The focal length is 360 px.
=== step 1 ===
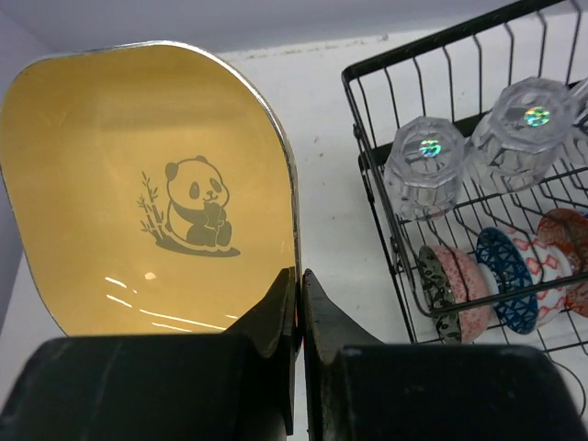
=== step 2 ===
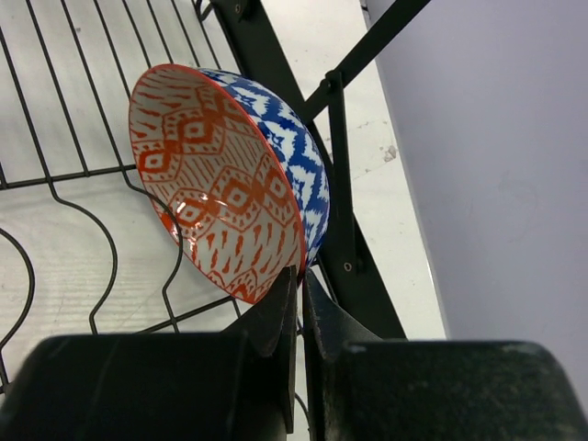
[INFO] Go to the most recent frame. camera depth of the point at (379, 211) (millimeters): 331
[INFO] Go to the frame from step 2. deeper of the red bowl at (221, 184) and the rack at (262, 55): rack
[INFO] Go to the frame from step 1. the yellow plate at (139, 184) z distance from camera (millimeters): 180
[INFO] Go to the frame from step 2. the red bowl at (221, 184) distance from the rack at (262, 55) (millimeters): 106
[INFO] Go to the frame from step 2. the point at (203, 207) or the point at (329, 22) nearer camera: point at (203, 207)
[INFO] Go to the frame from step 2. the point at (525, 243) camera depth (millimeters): 315
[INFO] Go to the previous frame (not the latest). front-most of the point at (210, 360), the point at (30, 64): point at (210, 360)
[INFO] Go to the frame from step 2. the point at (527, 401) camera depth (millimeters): 30
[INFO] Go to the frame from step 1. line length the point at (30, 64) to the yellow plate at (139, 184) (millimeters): 63
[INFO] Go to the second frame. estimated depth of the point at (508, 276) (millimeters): 326
